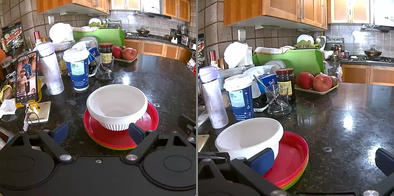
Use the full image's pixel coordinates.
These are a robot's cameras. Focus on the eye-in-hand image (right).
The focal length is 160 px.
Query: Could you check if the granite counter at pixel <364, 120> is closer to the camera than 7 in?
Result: no
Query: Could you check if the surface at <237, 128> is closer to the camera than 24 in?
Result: yes
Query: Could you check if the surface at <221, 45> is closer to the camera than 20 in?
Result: no
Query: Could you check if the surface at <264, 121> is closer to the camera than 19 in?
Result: yes
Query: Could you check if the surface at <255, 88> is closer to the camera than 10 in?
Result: no
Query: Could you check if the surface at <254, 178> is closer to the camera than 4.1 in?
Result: yes
